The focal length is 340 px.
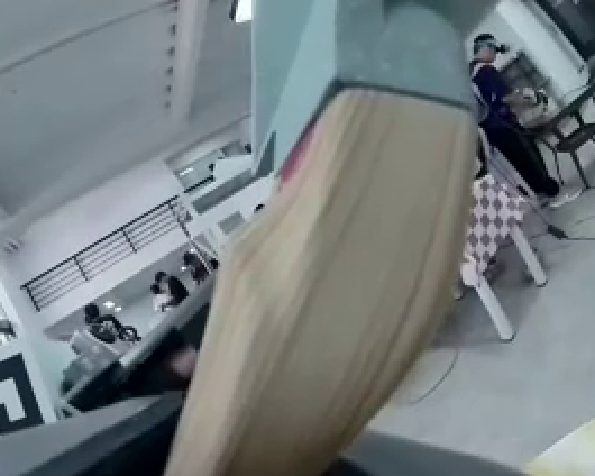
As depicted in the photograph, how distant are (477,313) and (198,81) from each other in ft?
10.066

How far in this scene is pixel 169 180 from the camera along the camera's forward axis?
16.615ft

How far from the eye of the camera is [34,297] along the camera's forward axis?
3.828 m

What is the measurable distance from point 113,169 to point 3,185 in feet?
3.595

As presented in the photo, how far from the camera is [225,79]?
11.116 ft

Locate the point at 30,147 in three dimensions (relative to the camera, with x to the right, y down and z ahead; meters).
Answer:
(-2.098, -0.757, 2.092)

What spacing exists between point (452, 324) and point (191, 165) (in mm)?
4173

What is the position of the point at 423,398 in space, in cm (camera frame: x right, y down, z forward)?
(73.6, 88.2, 185.0)

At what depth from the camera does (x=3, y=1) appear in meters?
1.048

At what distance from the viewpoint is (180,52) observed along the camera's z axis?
2.383 meters

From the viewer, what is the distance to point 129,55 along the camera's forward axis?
6.874 ft

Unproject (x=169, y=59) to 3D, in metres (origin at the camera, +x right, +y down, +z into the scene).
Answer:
(-1.000, -1.518, 2.483)

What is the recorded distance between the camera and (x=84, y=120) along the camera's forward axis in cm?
234.2

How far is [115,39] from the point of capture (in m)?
1.872

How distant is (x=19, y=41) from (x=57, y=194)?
1.718 metres

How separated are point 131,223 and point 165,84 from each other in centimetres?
270.8

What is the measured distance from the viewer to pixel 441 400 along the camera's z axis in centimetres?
172.8

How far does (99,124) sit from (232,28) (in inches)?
58.38
